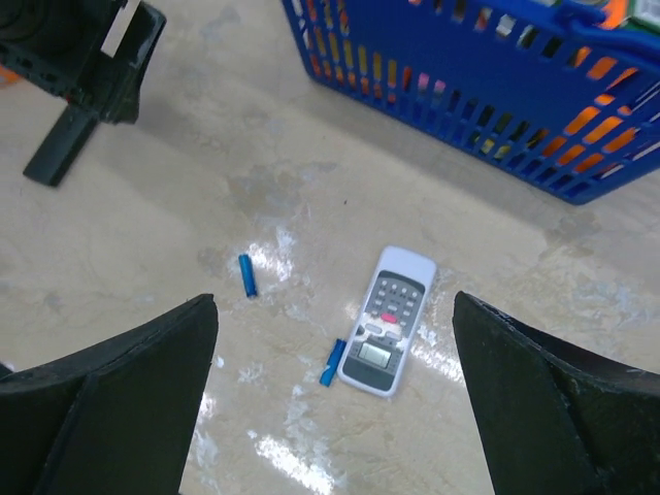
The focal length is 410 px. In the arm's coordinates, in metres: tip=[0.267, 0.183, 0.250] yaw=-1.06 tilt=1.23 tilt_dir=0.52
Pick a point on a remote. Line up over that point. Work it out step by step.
Remote: at (382, 339)
Where the gripper would land: (349, 360)
Offset right in the picture ~ 0.029 m
Offset up in the picture ~ 0.017 m
Picture right, in the arm's axes = (cos(yaw), sin(yaw)) = (cos(-1.06), sin(-1.06)) = (0.489, -0.872)
Picture up, in the arm's axes = (-sin(yaw), cos(yaw)) = (0.872, 0.489)
Move = offset right * picture right + offset up * picture up = 0.029 * (0.489, -0.872) + 0.017 * (0.872, 0.489) = (0.029, -0.017) m
New position = tip + move = (0.267, 0.183) + (0.029, -0.017) = (0.296, 0.166) m
Distance to move = sqrt(0.029**2 + (-0.017)**2) = 0.034 m
Lined up already (within 0.02 m)? 0.034 >= 0.02, so no
